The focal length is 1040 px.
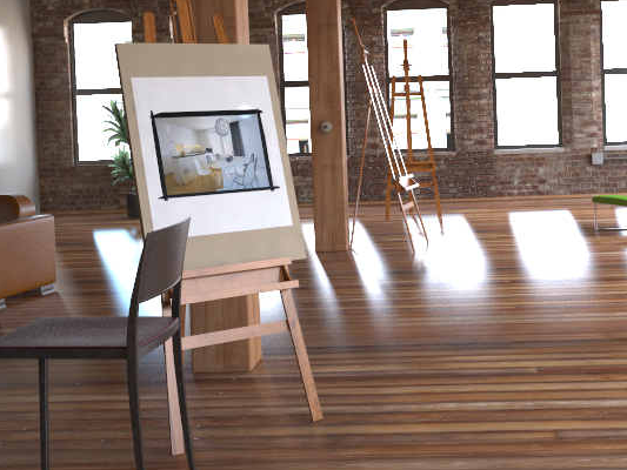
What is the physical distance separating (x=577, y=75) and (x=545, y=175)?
1426mm

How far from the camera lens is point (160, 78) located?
4244 millimetres

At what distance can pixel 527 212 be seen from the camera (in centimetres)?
1231

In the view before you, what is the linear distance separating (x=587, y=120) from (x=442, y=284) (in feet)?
23.5

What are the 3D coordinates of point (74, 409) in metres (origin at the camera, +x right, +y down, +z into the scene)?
(-1.03, 0.75, 4.76)

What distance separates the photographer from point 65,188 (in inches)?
587

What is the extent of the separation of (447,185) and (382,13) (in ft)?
8.32

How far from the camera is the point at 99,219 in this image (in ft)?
45.8

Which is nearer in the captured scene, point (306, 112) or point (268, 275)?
point (268, 275)

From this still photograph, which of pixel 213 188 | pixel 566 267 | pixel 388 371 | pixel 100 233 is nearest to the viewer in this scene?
pixel 213 188

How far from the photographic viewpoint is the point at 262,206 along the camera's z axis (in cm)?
438

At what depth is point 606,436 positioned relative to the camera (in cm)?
392

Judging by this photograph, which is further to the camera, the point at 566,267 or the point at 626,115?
the point at 626,115

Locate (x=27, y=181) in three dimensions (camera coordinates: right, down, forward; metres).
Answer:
(-3.88, -0.75, 14.59)

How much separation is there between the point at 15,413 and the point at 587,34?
1079 centimetres

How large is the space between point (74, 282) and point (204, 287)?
4.54 metres

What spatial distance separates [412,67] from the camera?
46.7 feet

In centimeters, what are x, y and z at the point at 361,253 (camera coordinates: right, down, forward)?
(43, 16, 938)

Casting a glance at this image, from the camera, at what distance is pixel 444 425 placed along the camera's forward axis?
4.18 m

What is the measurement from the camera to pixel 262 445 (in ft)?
13.4

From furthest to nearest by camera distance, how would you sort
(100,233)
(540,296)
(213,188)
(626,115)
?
1. (626,115)
2. (100,233)
3. (540,296)
4. (213,188)

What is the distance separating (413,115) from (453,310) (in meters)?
8.08

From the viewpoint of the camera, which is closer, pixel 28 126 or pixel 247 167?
pixel 247 167
